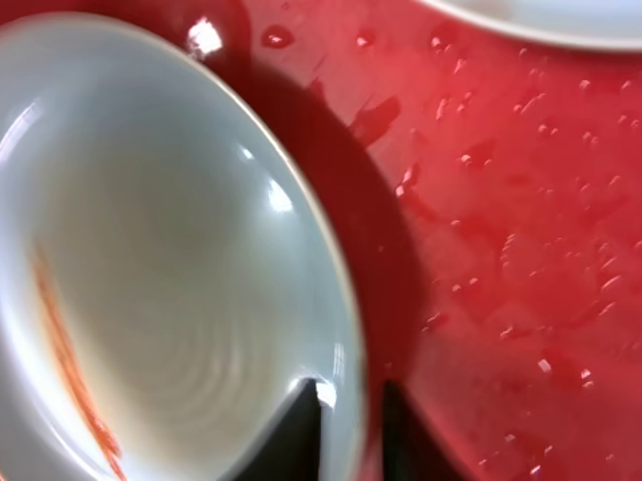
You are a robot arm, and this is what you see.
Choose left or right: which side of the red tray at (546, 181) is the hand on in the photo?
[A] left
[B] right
[A]
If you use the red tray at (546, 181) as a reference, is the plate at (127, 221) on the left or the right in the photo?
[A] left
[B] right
[A]
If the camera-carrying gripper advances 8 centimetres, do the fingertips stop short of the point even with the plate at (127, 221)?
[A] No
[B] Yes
[A]
